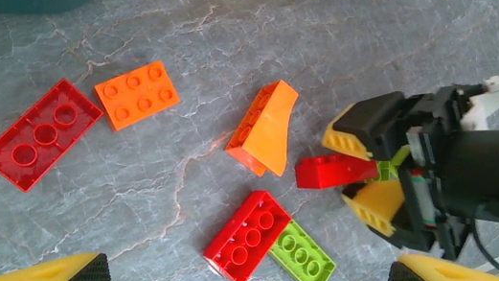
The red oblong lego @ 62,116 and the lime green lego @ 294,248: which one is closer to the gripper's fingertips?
The red oblong lego.
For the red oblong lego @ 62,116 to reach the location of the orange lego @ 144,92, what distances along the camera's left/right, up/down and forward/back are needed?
Right 4.3 centimetres, up 1.7 centimetres, forward 2.4 centimetres.
